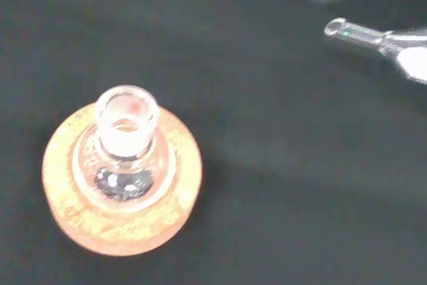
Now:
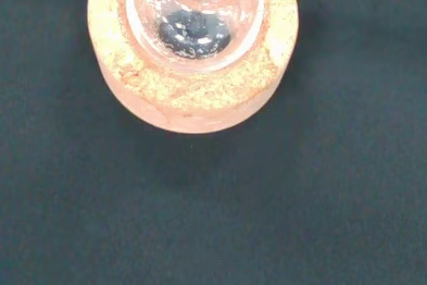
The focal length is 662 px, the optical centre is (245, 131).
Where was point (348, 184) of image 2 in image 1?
out of view
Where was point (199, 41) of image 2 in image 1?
[126, 189]
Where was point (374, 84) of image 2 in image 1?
[260, 220]
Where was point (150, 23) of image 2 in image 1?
[90, 176]
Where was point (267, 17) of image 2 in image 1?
[178, 172]
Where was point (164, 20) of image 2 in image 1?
[100, 175]
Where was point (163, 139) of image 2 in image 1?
[95, 260]
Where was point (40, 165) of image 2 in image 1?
out of view
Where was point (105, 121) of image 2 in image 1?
[51, 244]
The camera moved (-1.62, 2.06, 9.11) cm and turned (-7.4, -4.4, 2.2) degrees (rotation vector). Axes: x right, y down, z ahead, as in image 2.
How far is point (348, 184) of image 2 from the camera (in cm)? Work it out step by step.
Match in image 1: out of view, so can't triangulate
Estimated depth ≈ 26.4 cm
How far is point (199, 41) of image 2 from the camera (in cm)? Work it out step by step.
Match in image 1: (126, 189)
Lens distortion: small
Corrected for the turn = (126, 189) rotated by (7.4, 4.4, -2.2) degrees = (179, 107)
Disparity in y = 107 - 41 = 66 px
Pixels from centre = 107 - 131 = -24 px
Depth = (focal length · move down - pixels from centre · move ahead) / disparity = (662 · 2.06 - (-24) · 9.11) / 66 = (1363.72 - (-218.64)) / 66 = 1582.36 / 66 = 24.0 cm
